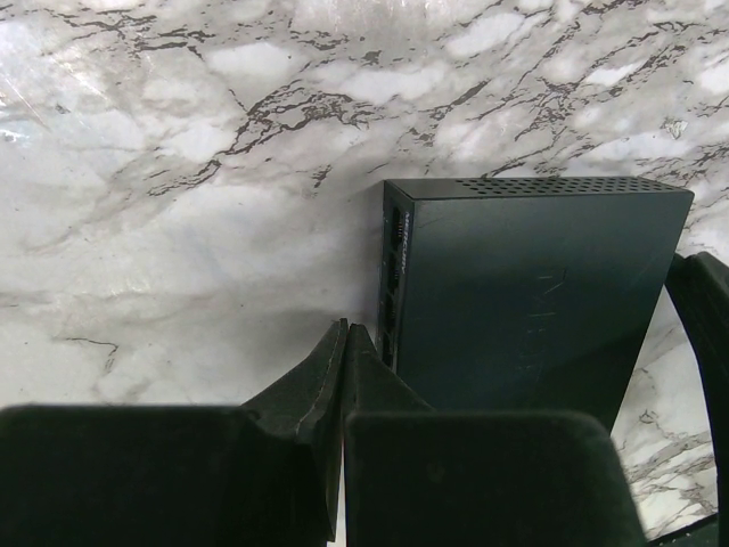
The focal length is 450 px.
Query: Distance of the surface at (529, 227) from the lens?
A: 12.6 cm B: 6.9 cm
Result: A
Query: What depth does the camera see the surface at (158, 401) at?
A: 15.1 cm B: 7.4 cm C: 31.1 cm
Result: A
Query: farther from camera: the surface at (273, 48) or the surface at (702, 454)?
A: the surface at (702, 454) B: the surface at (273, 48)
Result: A
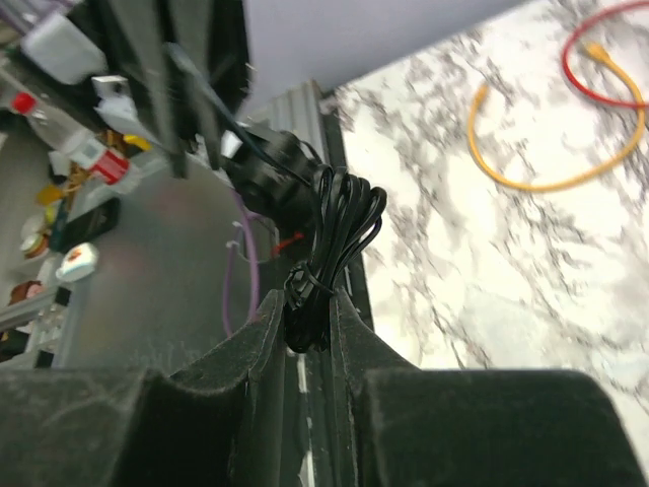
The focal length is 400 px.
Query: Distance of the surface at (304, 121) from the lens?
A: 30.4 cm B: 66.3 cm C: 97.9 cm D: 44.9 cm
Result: B
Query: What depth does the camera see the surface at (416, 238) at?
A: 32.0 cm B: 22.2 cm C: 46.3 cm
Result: C
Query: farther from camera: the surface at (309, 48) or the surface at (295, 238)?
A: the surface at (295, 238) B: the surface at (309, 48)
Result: B
